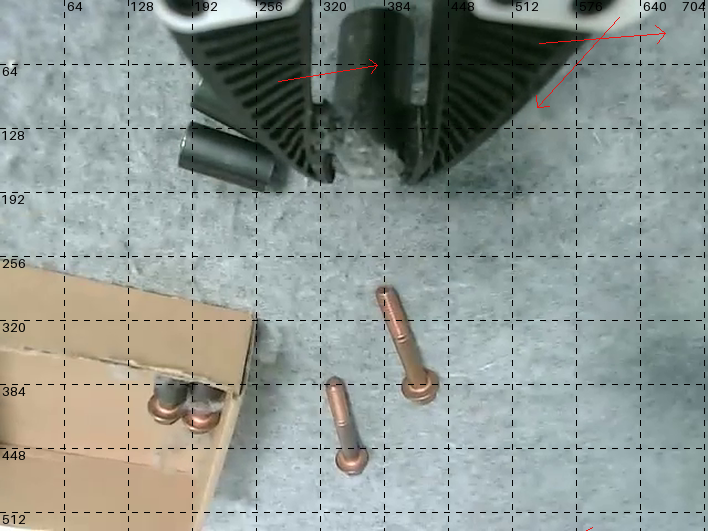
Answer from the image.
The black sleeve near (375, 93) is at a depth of 10.5 cm.
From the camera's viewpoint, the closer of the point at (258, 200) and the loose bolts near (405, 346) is the point at (258, 200).
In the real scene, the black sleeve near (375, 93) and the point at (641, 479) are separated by 35.7 cm, point to point.
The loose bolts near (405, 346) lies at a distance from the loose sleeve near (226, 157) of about 12.6 cm.
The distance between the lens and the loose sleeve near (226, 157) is 17.9 cm.
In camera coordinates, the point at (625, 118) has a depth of 18.4 cm.
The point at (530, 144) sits 19.0 cm from the camera.
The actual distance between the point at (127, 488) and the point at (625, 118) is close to 32.9 cm.
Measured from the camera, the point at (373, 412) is 29.3 cm away.
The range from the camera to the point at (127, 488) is 30.9 cm.
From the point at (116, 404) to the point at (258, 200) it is 16.3 cm.
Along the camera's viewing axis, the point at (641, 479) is 34.1 cm out.
